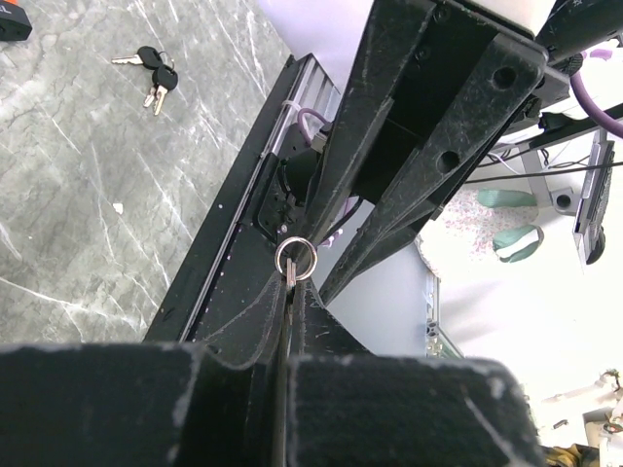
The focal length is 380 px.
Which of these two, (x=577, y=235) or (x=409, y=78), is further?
(x=577, y=235)

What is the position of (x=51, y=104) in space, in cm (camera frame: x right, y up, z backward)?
(-19.8, 10.1, -28.8)

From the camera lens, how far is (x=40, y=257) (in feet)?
0.845

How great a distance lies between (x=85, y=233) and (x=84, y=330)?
0.071 meters

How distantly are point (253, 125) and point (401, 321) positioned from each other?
17.01 inches

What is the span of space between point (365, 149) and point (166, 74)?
0.994 ft

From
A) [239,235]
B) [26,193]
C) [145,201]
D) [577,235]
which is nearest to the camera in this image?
[26,193]

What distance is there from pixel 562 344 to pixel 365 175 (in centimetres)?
140.3

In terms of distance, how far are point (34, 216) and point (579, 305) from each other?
137.8cm

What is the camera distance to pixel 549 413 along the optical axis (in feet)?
2.945

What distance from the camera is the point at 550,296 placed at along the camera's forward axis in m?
1.199

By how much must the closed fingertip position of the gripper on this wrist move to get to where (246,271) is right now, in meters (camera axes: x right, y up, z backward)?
(-0.062, -0.021, -0.259)

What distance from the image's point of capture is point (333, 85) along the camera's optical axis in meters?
0.710

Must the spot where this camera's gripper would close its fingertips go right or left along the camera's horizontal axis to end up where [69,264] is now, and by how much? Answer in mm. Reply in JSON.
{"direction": "left", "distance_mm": 167}

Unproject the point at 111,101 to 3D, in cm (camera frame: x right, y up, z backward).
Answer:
(-17.4, 11.8, -33.1)

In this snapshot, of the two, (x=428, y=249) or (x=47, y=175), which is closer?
(x=47, y=175)

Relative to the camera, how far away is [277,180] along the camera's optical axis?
485 mm

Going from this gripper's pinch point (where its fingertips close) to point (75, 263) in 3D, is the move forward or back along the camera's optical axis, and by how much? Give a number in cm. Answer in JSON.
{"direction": "forward", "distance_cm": 12.6}

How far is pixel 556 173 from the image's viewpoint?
699 mm

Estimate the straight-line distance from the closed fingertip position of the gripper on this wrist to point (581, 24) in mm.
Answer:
178

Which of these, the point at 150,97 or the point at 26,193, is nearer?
the point at 26,193

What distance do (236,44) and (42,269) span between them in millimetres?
377

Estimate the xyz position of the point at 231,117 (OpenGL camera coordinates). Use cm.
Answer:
(-9.5, 14.2, -45.5)

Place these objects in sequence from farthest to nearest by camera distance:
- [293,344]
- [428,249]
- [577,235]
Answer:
[428,249] > [577,235] > [293,344]

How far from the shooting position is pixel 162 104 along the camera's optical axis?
14.80 inches

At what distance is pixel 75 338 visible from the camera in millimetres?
263

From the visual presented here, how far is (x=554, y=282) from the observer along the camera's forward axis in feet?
3.756
